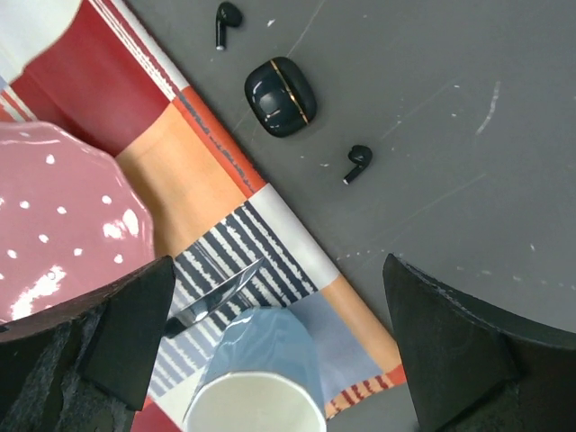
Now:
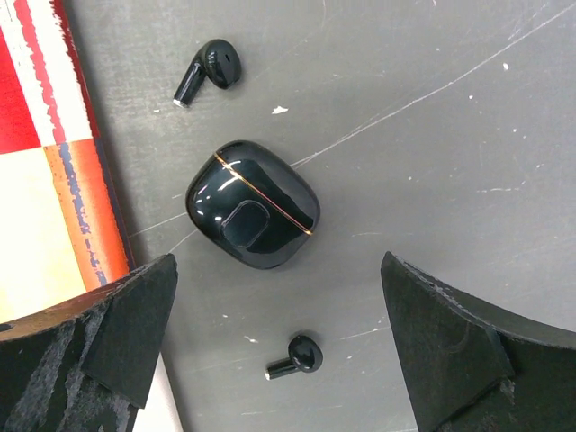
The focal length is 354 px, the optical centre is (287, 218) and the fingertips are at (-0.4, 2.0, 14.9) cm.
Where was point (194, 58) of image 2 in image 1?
[216, 19]
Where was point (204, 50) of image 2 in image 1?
[218, 12]
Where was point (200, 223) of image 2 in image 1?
[257, 108]
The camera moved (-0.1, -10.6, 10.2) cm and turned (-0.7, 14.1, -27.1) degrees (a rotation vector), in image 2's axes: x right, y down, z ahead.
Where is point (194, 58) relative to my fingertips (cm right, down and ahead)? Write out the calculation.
Same point in image 1: (216, 19)
Lens distortion: small
With the camera's turn undone = (216, 19) rotated by (0.7, -14.1, 27.1) degrees = (231, -28)
Disparity in y = -28 - 58 = -86 px
Pixels from centre = -28 - 218 = -246 px
Depth = (focal length * move down - pixels from centre * move ahead) / disparity = (354 * (-10.6) - (-246) * 10.2) / (-86) = (-3752.4 - (-2509.2)) / (-86) = -1243.2 / (-86) = 14.5 cm
Right of the camera = (x - centre x) * depth / focal length = (194 - 287) * 14.5 / 354 = -3.8 cm
Down from the camera = (y - centre y) * depth / focal length = (58 - 218) * 14.5 / 354 = -6.6 cm
Offset = (right, down, depth) - fingertips = (-3.8, -6.6, 14.5) - (-0.4, 2.0, 14.9) = (-3.4, -8.6, -0.4) cm
If I closed now, would that point be between the fingertips? no
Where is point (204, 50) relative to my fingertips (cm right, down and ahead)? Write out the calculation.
Same point in image 1: (218, 12)
Lens distortion: small
With the camera's turn undone = (218, 12) rotated by (0.7, -14.1, 27.1) degrees = (236, -33)
Disparity in y = -33 - 50 = -83 px
Pixels from centre = -33 - 218 = -251 px
Depth = (focal length * move down - pixels from centre * move ahead) / disparity = (354 * (-10.6) - (-251) * 10.2) / (-83) = (-3752.4 - (-2560.2)) / (-83) = -1192.2 / (-83) = 14.4 cm
Right of the camera = (x - centre x) * depth / focal length = (204 - 287) * 14.4 / 354 = -3.4 cm
Down from the camera = (y - centre y) * depth / focal length = (50 - 218) * 14.4 / 354 = -6.8 cm
Offset = (right, down, depth) - fingertips = (-3.4, -6.8, 14.4) - (-0.4, 2.0, 14.9) = (-3.0, -8.8, -0.5) cm
If I closed now, would that point be between the fingertips? no
